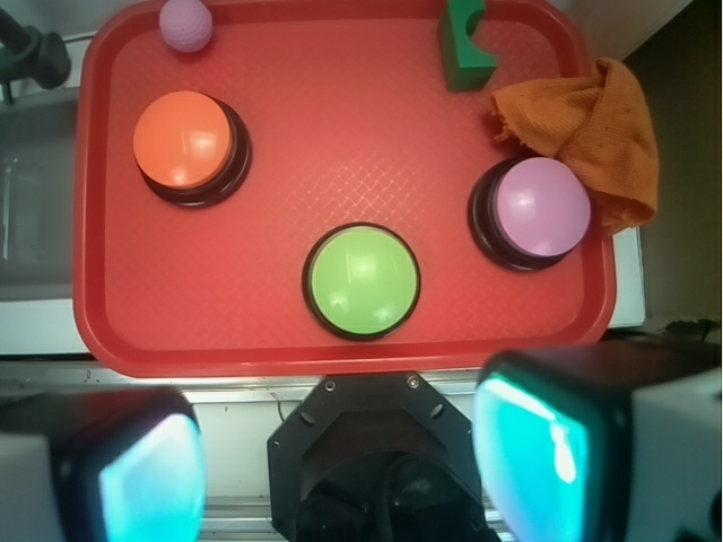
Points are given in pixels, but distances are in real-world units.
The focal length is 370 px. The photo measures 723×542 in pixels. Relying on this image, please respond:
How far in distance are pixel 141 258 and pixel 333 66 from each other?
0.216 m

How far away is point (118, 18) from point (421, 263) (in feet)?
1.053

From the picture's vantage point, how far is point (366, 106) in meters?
0.294

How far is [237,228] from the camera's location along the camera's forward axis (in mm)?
287

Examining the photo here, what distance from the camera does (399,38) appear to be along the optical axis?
29.8cm

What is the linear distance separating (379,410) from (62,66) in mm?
383

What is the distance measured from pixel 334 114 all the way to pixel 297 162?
1.92 inches

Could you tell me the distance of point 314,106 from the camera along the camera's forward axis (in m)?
0.293

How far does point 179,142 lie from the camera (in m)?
0.253

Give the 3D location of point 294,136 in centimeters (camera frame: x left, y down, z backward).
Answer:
(3.9, -11.1, -29.1)

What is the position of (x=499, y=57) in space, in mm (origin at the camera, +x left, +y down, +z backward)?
(-131, -184, -299)

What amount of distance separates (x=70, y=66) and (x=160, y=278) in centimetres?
20.8

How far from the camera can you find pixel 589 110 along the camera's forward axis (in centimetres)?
24.5

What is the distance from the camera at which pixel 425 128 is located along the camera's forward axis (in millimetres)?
294

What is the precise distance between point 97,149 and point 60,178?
0.047 metres

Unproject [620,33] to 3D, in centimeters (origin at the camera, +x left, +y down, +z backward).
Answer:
(-22.5, -19.7, -27.1)

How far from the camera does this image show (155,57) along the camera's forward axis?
0.293 metres

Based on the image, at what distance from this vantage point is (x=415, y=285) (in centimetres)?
25.2
